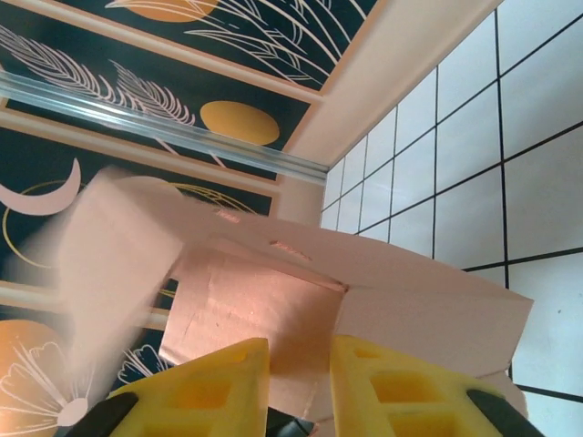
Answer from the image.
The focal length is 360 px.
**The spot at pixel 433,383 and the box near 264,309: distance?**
about 5.0 centimetres

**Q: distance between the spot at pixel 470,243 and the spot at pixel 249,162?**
about 62.4 centimetres

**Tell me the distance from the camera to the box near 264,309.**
about 10.2 centimetres

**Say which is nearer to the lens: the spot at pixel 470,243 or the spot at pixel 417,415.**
the spot at pixel 417,415

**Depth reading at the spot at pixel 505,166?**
about 34.1 centimetres

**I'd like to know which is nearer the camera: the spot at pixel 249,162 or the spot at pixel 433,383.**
the spot at pixel 433,383

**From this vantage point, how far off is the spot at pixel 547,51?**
about 32.4 centimetres

